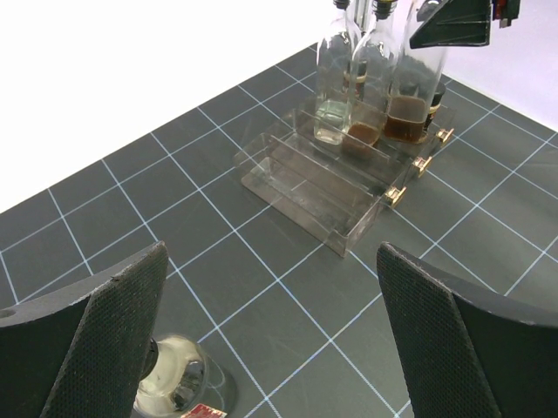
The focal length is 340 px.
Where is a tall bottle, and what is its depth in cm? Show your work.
Position in the image: (417, 73)
Endpoints: (396, 64), (440, 75)
Size in the image = √((440 - 396)² + (75 - 64)²) = 45 px
True size ≈ 5.5 cm
Distance = focal length × true size / size in the image = 340 × 5.5 / 45 = 41.6 cm
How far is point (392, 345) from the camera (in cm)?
42.8
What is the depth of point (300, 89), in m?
0.723
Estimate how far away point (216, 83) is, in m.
0.724
